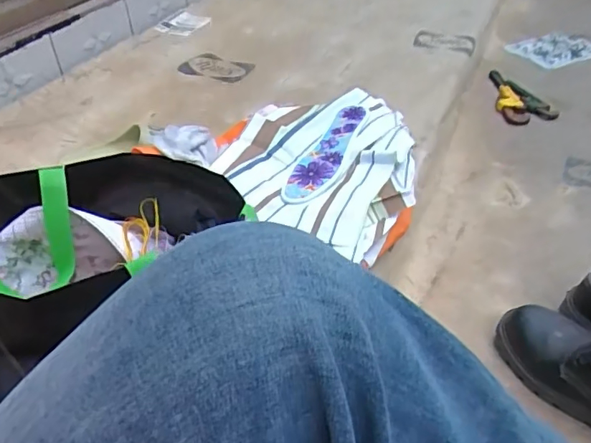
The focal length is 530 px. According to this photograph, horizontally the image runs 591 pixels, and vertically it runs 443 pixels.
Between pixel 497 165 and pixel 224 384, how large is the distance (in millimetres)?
985

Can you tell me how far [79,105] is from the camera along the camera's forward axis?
3.365 feet

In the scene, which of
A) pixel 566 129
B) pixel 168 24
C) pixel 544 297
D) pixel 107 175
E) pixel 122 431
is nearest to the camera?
pixel 122 431

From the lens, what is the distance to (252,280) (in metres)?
0.221

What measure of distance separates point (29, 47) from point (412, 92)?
2.637 ft

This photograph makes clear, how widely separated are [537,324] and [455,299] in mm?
131

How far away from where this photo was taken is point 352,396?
234mm

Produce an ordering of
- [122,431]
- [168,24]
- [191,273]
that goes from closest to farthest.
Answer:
[122,431] → [191,273] → [168,24]

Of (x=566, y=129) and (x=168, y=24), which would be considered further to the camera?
(x=168, y=24)

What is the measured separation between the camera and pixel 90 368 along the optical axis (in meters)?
0.219

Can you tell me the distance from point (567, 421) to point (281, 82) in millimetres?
822

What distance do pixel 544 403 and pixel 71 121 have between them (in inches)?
35.50

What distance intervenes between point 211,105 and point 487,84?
0.761 m

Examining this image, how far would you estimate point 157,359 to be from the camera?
0.209m

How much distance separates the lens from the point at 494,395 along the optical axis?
1.041 ft

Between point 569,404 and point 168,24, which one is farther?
point 168,24

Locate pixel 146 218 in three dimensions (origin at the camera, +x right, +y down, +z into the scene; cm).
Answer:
(-16.0, -0.3, 56.6)

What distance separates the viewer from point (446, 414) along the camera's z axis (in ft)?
0.902

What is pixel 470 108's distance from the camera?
133.3 centimetres

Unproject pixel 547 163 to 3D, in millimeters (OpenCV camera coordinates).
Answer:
(517, -118, 1080)

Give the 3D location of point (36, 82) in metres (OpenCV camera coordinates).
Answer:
(-0.538, -0.289, 1.093)

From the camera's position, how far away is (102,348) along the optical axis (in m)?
0.221
